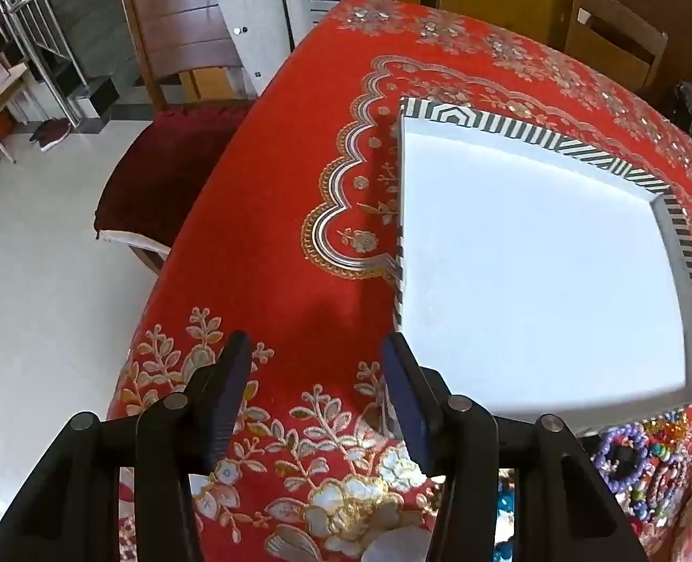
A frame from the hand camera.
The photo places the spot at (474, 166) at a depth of 0.235 m.
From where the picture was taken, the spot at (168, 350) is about 0.171 m away.
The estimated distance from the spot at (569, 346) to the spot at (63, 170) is 2.008 m.
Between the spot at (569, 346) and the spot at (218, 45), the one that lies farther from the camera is the spot at (218, 45).
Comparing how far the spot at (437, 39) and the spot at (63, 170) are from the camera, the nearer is the spot at (437, 39).
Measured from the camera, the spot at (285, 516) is 0.140 m away.
